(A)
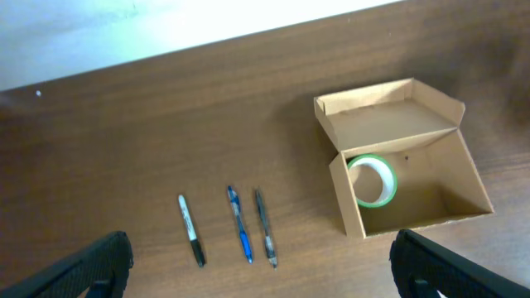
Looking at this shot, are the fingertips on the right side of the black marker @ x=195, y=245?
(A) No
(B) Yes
B
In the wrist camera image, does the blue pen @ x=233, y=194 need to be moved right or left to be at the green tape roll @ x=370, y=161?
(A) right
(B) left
A
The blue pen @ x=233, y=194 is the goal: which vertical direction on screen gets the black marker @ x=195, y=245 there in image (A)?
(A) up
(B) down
A
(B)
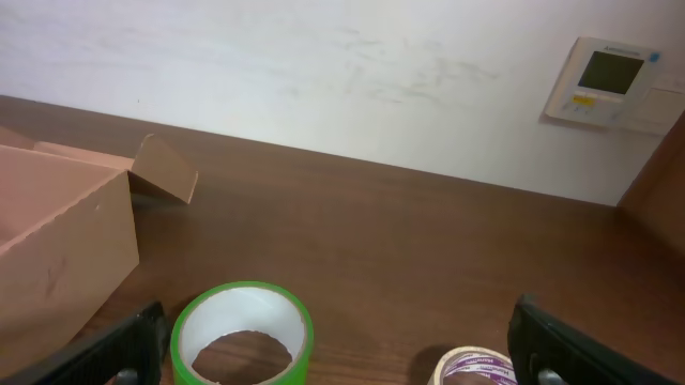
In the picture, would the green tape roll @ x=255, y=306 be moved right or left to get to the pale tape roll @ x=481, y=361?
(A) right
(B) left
A
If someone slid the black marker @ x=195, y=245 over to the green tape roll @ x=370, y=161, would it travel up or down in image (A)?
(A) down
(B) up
B
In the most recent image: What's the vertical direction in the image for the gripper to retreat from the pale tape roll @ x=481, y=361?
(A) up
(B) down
A
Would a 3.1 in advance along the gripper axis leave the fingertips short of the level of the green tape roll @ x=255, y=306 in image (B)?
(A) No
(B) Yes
B
